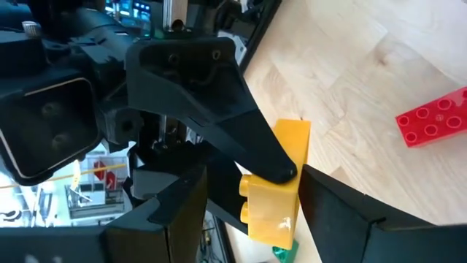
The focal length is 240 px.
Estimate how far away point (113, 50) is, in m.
0.135
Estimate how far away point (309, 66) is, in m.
0.343
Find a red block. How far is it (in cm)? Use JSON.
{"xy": [435, 121], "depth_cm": 19.4}
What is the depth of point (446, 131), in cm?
18.7
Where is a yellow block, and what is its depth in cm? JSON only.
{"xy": [270, 210], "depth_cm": 9.5}
